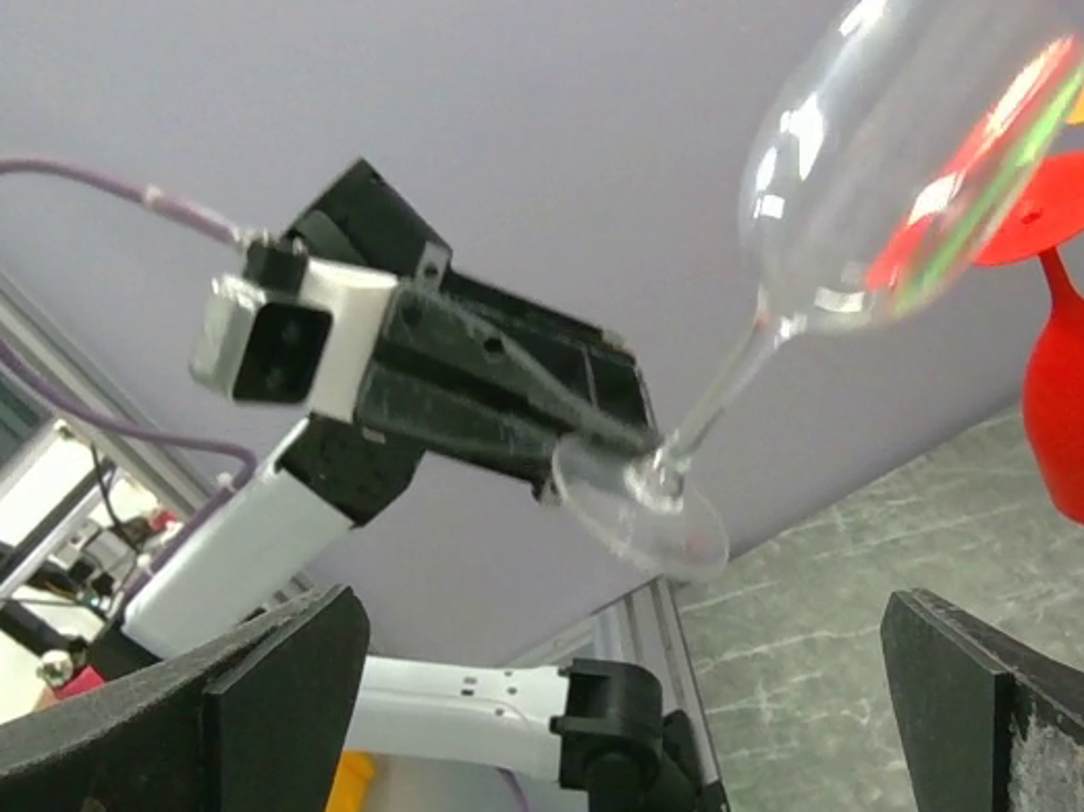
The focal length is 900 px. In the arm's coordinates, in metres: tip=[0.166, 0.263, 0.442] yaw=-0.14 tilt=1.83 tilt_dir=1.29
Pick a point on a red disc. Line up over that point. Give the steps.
Red disc: at (1066, 202)
Where the gripper would land: below the picture
Gap right in the picture ≈ 0.153 m
Gap up in the picture ≈ 0.264 m
Picture right, in the arm's axes = (cos(yaw), sin(yaw)) = (cos(-0.14), sin(-0.14)) = (0.990, -0.140)
Picture up, in the arm's axes = (-sin(yaw), cos(yaw)) = (0.140, 0.990)
Move = gap right × picture right + gap up × picture up = 0.153 × (0.990, -0.140) + 0.264 × (0.140, 0.990) = (0.188, 0.240) m
New position = tip + move = (0.166, 0.263) + (0.188, 0.240) = (0.354, 0.503) m
Length of the move = √(0.188² + 0.240²) = 0.305 m
Lined up already (within 0.02 m)? 0.305 ≥ 0.02, so no
